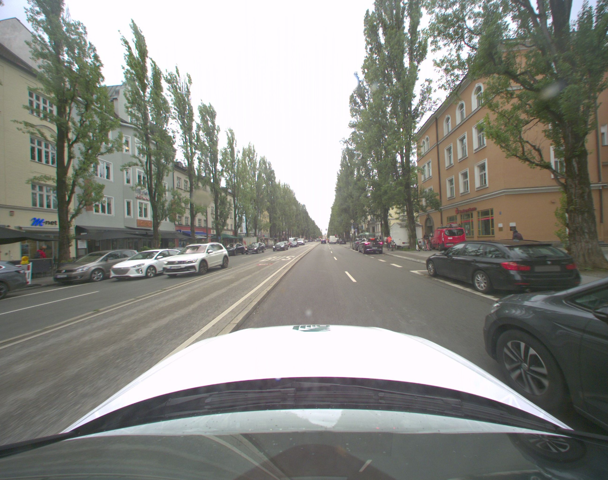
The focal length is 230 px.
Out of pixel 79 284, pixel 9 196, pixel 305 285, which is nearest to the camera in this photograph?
pixel 305 285

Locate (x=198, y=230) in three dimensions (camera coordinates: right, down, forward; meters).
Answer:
(-20.11, -1.41, 41.54)

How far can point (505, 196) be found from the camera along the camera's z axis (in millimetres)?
19056

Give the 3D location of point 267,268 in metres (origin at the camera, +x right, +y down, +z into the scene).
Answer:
(-2.11, 1.53, 11.77)

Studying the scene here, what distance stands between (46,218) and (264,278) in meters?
22.8

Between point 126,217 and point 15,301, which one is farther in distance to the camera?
point 126,217

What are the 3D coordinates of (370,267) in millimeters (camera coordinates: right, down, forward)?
(3336, 1492, 12137)

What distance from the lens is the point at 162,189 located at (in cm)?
2278

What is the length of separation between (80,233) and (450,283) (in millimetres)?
29598

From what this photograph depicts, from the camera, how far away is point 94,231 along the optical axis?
21.6m

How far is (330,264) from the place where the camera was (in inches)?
538

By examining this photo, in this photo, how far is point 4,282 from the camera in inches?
322

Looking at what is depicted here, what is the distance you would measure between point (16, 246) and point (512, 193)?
39.1 metres

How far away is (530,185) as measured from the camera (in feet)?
61.5

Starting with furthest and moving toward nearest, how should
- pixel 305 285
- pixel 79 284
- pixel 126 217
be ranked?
pixel 126 217 → pixel 79 284 → pixel 305 285

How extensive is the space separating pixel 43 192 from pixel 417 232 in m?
34.7

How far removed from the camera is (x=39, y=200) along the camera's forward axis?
18.7 m

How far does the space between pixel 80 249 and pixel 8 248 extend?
496 cm

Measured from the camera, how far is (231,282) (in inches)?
314

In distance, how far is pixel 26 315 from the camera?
5.67 metres

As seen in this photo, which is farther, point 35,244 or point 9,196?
point 35,244

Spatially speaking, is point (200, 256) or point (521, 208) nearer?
point (200, 256)

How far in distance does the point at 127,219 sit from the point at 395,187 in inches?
1215
